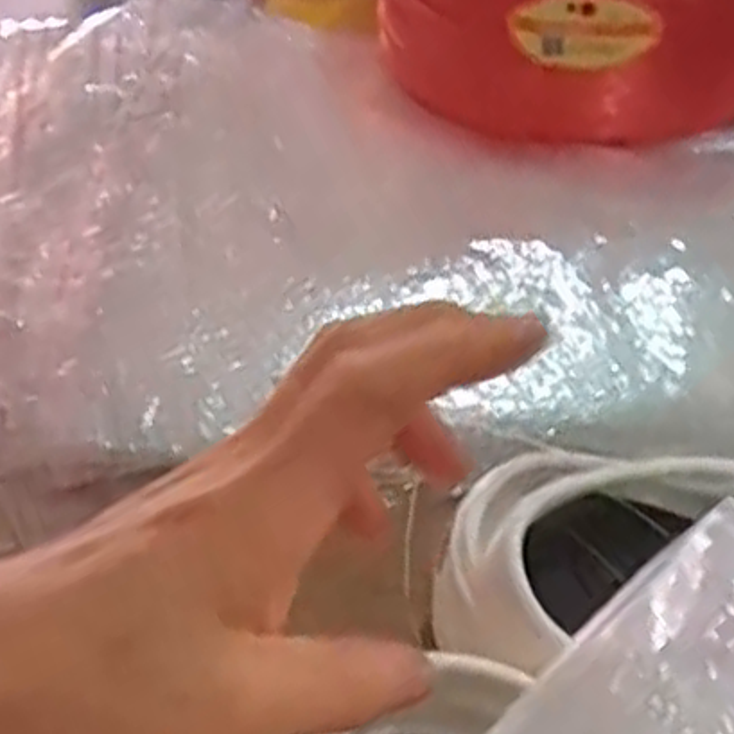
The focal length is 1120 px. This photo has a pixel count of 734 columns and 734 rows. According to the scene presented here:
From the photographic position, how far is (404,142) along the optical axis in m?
0.606

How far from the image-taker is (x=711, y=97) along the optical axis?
2.105 feet

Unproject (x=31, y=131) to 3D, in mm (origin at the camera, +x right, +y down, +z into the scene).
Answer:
(-176, -123, 573)

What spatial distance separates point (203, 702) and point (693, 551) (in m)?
0.124

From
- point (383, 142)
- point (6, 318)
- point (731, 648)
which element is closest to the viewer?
point (731, 648)

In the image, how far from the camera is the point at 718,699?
0.823ft

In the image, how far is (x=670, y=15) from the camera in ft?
1.958

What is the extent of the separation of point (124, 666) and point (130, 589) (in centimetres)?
1.5

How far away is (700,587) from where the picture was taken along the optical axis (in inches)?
10.69

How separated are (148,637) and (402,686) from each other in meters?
0.064

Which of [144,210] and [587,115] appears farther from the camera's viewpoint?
[587,115]

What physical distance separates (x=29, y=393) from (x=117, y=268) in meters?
0.070

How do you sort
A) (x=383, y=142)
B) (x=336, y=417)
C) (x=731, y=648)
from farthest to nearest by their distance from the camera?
(x=383, y=142), (x=731, y=648), (x=336, y=417)

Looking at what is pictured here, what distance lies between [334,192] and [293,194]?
0.023 m

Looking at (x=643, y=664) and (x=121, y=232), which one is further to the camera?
(x=121, y=232)

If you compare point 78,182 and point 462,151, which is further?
point 462,151

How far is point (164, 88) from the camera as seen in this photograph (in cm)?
57.5

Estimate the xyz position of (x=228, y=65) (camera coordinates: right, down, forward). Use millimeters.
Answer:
(-77, -167, 608)

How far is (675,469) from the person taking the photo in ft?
1.196

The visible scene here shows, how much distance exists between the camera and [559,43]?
0.578 metres

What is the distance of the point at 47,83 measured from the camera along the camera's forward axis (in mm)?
590

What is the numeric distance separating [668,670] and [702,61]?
457mm

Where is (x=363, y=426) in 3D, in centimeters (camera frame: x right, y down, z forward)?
(-0.1, 1.2, 24.0)
